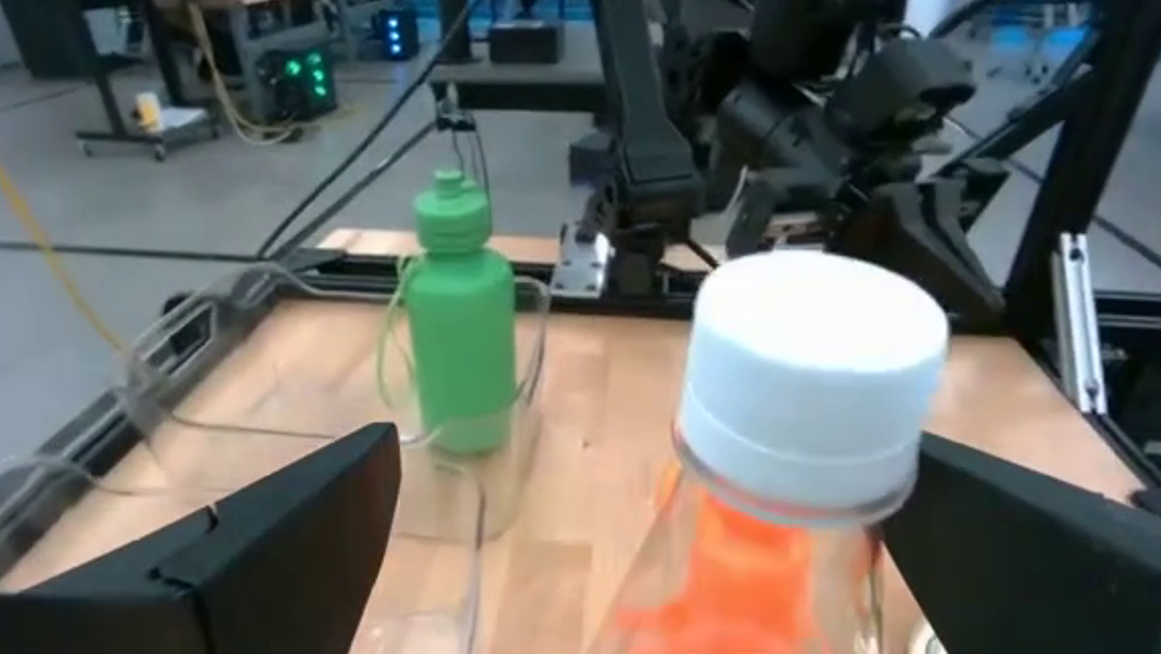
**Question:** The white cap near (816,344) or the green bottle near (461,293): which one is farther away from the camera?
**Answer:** The green bottle, I'd say.

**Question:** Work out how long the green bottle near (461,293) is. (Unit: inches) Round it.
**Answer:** Estimated 8 in.

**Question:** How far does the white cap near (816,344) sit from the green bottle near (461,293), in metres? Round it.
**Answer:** I get 0.35 m.

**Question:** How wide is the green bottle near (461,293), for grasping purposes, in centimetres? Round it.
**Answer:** That'd be about 7 cm.

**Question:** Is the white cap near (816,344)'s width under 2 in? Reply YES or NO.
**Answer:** YES

